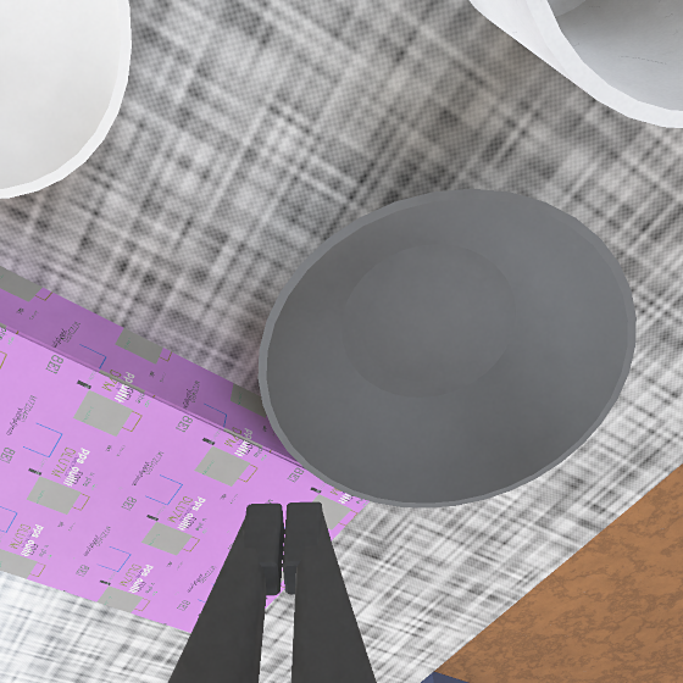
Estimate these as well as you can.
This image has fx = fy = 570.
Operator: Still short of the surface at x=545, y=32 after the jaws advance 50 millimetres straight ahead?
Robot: Nope
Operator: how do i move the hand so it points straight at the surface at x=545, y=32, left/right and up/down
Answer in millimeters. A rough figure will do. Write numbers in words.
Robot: Right: forty-seven millimetres / up: eighty-three millimetres
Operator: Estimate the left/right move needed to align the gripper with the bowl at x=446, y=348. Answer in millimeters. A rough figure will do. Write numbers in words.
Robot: Right: sixty-one millimetres
